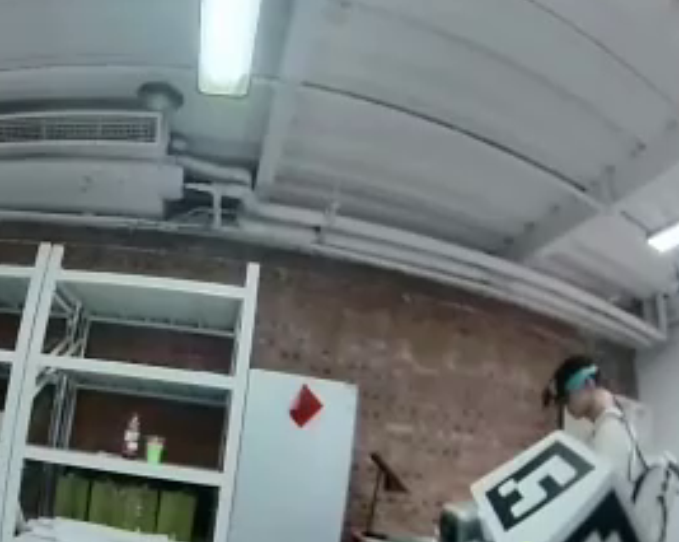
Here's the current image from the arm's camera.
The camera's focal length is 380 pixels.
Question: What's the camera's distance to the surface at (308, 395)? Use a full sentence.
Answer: The depth of the surface at (308, 395) is 67.8 inches.

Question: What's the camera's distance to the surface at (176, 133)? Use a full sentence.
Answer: The depth of the surface at (176, 133) is 89.8 inches.

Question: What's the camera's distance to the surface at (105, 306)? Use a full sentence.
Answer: The depth of the surface at (105, 306) is 75.5 inches.

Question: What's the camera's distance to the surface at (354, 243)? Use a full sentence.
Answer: The depth of the surface at (354, 243) is 102.9 inches.

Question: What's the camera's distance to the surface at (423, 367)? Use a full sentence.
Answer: The depth of the surface at (423, 367) is 108.0 inches.

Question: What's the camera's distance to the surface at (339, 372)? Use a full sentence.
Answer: The depth of the surface at (339, 372) is 98.3 inches.

